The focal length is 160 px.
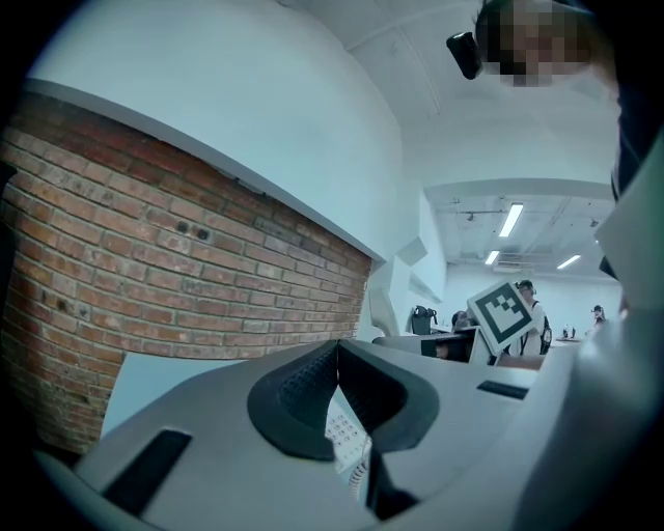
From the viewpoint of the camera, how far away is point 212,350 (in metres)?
0.45

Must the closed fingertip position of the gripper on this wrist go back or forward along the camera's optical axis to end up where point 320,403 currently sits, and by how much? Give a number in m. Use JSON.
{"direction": "back", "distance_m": 0.029}

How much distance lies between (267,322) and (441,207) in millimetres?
3277

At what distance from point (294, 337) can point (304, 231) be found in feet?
1.71

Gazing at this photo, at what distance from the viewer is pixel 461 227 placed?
289.9 centimetres

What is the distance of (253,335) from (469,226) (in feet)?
13.55

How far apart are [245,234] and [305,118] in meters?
0.56

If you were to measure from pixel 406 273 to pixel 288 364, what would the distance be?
136.1 cm

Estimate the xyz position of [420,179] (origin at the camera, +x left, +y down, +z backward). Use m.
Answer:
(-0.778, -0.748, -1.193)

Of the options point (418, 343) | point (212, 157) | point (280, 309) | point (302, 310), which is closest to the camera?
point (418, 343)

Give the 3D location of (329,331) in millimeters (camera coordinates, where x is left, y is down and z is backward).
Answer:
(23, 407, -895)

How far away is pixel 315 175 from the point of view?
592 millimetres

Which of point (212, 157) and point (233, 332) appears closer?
point (212, 157)

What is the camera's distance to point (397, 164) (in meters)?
1.25

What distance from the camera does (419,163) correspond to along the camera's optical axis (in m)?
1.23

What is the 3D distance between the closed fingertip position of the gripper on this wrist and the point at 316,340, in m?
0.81

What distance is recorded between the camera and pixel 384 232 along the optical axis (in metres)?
1.05

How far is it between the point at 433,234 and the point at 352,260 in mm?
2403

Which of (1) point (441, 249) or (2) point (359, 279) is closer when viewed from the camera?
(2) point (359, 279)

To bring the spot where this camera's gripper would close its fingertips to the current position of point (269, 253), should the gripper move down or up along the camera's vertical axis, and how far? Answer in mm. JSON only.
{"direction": "up", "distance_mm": 95}

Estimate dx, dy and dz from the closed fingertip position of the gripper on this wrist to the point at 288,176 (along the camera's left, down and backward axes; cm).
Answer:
(16.6, -36.4, -39.6)

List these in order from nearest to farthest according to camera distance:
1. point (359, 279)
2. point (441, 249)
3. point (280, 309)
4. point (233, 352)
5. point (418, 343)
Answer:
point (418, 343)
point (233, 352)
point (280, 309)
point (359, 279)
point (441, 249)

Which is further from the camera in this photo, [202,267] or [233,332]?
[233,332]

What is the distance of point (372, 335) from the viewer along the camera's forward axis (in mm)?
1032

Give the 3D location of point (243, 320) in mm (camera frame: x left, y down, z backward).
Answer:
(350, 224, -541)

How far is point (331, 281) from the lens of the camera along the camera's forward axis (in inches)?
35.24

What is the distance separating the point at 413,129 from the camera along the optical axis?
134.5 centimetres
